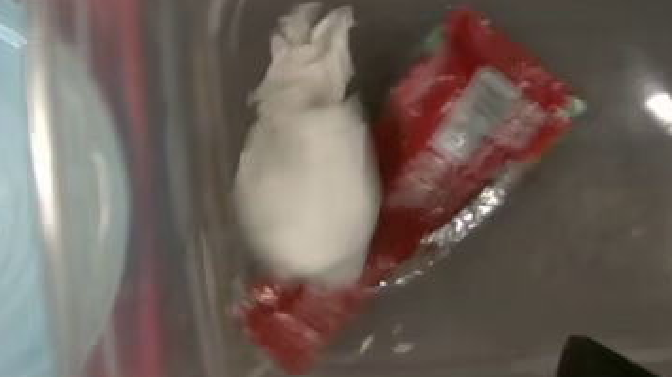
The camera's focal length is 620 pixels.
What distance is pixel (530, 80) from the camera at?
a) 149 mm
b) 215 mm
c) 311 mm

b

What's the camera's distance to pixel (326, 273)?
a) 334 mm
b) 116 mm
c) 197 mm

c

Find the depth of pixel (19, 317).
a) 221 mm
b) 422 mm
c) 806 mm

a

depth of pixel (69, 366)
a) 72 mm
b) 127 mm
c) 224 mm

b

